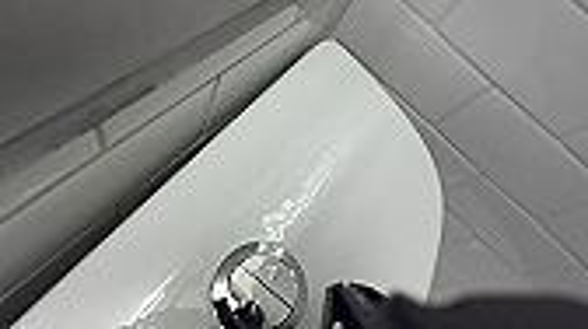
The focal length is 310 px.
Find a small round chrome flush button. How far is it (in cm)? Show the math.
Location: (260, 288)
Opposite edges: (215, 285), (306, 285)
Span in the image = 306 - 215 = 91 px
Real span ≈ 5.4 cm
Depth = focal length * real span / span in the image = 310 * 5.4 / 91 = 18.4 cm
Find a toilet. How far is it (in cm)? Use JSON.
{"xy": [299, 211], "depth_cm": 21.4}
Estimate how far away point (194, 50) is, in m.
0.144
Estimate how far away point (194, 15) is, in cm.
12.7
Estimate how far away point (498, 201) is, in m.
0.358
